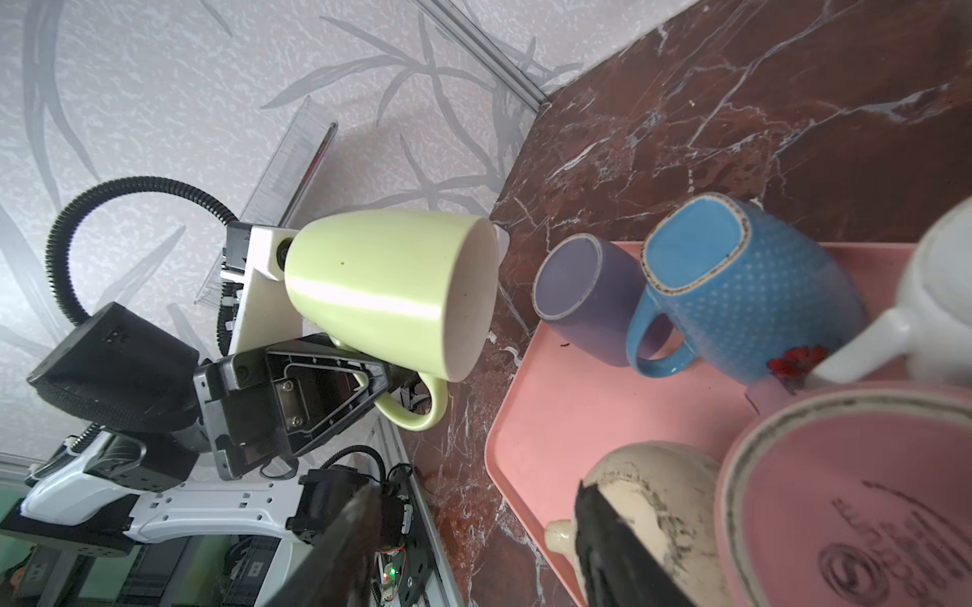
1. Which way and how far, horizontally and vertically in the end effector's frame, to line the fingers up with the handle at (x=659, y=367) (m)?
0.138 right, 0.062 down
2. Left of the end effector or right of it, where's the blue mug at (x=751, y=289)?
right
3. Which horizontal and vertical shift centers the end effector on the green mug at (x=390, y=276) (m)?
0.036 left, 0.029 up
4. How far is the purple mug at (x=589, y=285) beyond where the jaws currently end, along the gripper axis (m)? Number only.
0.168
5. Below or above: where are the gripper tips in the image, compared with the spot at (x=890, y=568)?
above
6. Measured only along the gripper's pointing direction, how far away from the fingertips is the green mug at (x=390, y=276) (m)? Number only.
0.083
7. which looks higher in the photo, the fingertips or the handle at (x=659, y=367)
the handle at (x=659, y=367)
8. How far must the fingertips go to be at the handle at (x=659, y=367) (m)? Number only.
0.206
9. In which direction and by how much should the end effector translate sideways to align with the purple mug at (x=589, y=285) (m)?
0.088 right
